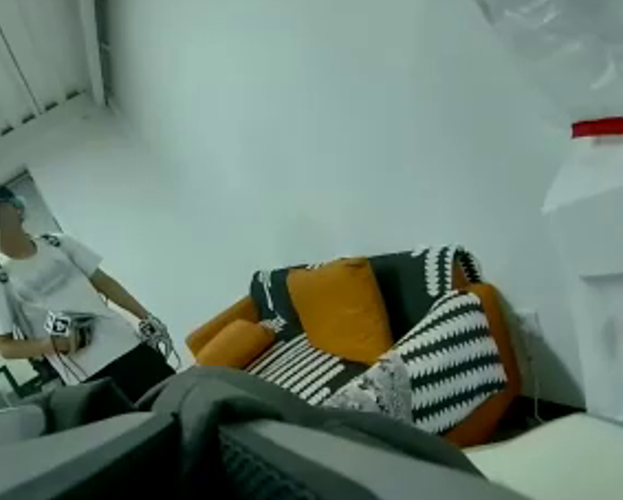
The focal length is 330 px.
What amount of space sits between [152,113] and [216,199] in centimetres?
84.9

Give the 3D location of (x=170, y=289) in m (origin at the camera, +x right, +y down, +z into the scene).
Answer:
(-1.250, 0.367, 2.791)

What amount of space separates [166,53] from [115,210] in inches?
65.73

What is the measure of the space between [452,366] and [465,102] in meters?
0.594

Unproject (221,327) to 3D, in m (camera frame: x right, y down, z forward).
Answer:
(-0.594, 0.532, 2.174)

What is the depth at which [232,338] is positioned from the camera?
1710 millimetres

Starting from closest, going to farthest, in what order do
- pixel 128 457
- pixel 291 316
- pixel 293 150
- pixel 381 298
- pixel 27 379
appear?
pixel 128 457 → pixel 381 298 → pixel 293 150 → pixel 291 316 → pixel 27 379

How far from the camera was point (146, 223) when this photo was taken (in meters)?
2.748

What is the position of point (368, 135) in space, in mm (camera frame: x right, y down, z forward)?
(181, -340, 1013)

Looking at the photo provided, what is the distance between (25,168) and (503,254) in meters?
3.582

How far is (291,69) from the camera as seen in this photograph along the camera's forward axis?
1.063 m

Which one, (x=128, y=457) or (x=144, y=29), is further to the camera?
(x=144, y=29)

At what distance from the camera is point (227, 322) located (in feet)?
7.179

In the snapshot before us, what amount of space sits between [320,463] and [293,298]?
4.553ft

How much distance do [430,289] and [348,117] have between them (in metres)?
0.568

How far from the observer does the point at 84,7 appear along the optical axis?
1506 mm

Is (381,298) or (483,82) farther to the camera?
(381,298)

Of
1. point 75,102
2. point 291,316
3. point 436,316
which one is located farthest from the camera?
point 75,102

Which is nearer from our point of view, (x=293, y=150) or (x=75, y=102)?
(x=293, y=150)

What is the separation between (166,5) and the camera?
1275 millimetres

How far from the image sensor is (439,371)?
0.767 m

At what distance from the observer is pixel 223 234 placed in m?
2.333

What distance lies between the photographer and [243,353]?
65.39 inches
